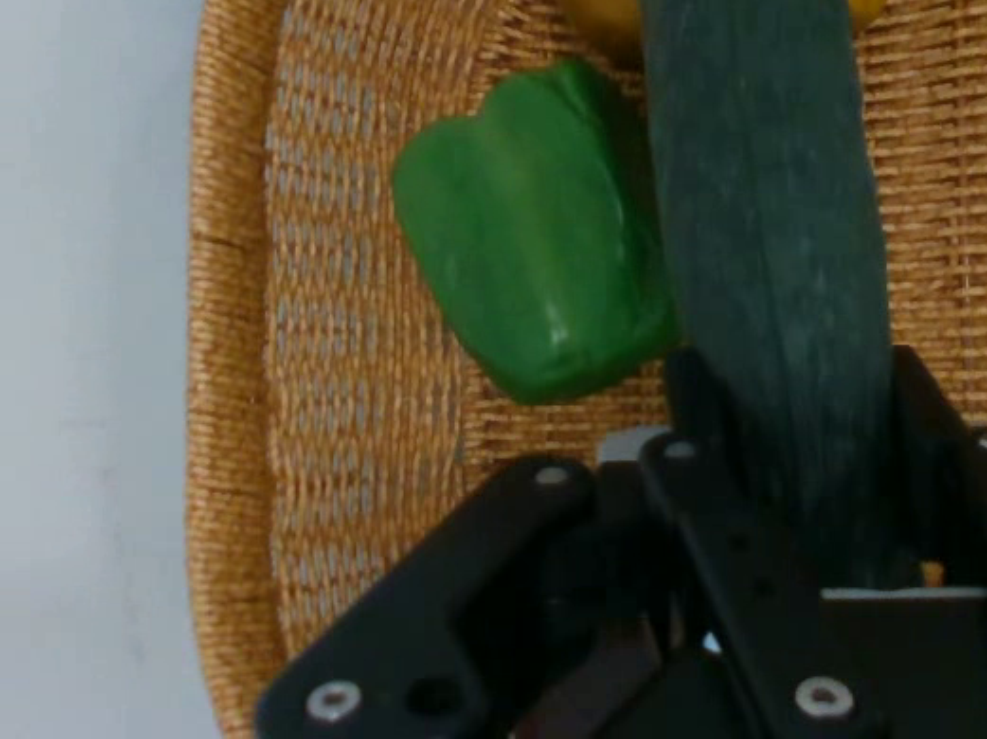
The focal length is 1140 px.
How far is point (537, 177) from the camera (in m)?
0.276
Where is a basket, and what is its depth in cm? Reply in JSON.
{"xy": [228, 306], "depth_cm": 31.4}
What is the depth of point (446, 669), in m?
0.107
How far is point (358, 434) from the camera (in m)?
0.334
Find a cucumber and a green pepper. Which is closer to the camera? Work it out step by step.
Cucumber: at (756, 173), depth: about 17.5 cm
Green pepper: at (533, 232), depth: about 27.5 cm
Depths: 17.5 < 27.5
Closer: cucumber
